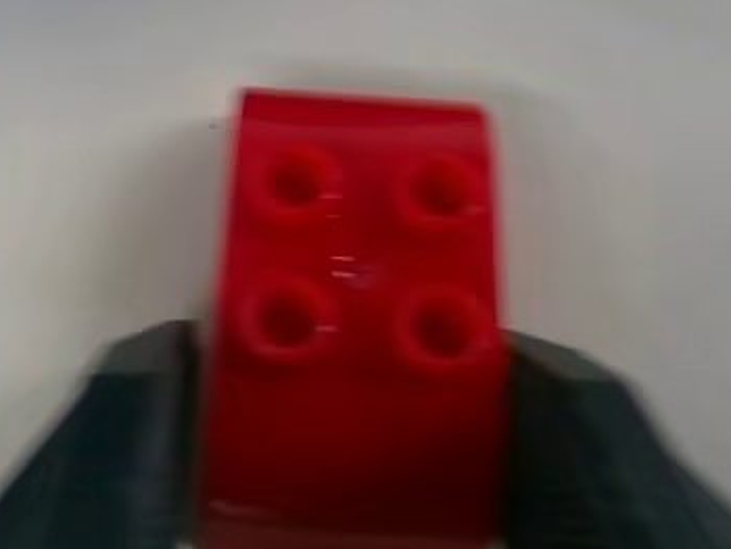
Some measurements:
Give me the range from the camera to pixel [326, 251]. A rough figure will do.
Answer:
About 90 millimetres
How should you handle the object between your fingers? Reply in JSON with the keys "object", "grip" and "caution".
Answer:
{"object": "red toy block", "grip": "close the fingers evenly on its two opposite long sides", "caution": "use moderate force, as the smooth, shiny surface may slip"}
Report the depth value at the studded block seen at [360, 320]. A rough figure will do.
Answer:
About 88 millimetres
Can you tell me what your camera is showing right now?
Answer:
A blurry close-up of a red toy building block with four round hollow studs, on a pale surface, with dark gripper fingers on either side of it.
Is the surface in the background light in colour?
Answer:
Yes, it's pale.
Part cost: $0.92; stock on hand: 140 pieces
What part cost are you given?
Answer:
$0.92
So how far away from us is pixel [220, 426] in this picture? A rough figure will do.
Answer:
About 86 millimetres
